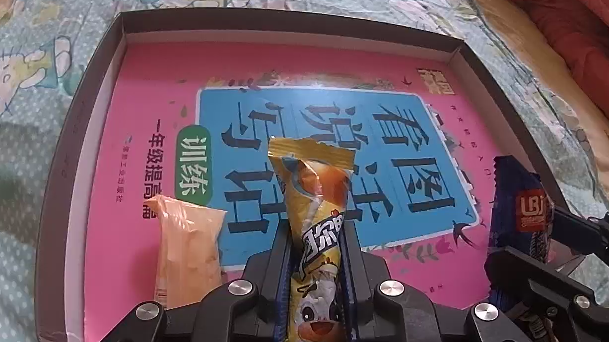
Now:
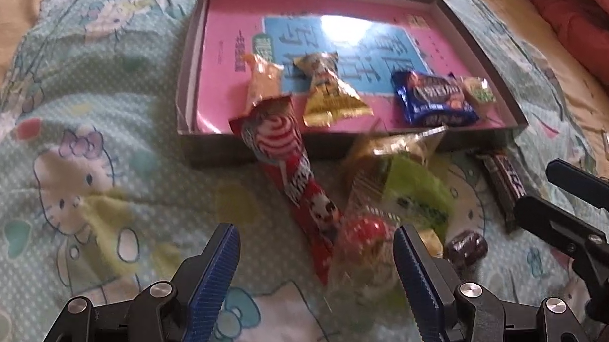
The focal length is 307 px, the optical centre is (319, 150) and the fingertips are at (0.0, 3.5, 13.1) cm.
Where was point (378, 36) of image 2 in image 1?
[385, 116]
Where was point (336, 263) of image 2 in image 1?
out of view
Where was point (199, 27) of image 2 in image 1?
[94, 115]
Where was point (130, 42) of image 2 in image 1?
[5, 146]
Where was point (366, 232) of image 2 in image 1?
out of view
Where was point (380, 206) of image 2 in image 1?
out of view
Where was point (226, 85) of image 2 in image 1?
[127, 251]
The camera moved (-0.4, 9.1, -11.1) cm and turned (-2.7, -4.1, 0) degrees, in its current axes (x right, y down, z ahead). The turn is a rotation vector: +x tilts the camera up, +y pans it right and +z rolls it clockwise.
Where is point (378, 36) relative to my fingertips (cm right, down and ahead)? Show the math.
Match in image 1: (385, 116)
Lens distortion: too large to triangulate
Estimated depth ≈ 31.4 cm
Right of the camera ≈ 6.4 cm
Down from the camera ≈ -12.5 cm
Offset = (right, down, depth) - fingertips = (6.4, -12.5, 31.4) - (0.0, 3.5, 13.1) = (6.4, -16.0, 18.3) cm
Is that point where the fingertips would close? no
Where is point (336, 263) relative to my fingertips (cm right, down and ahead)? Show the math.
Match in image 1: out of view, so can't triangulate
Estimated depth ≈ 15.2 cm
Right of the camera ≈ 0.9 cm
Down from the camera ≈ 5.9 cm
Offset = (right, down, depth) - fingertips = (0.9, 5.9, 15.2) - (0.0, 3.5, 13.1) = (0.9, 2.4, 2.1) cm
Is that point where the fingertips would close? no
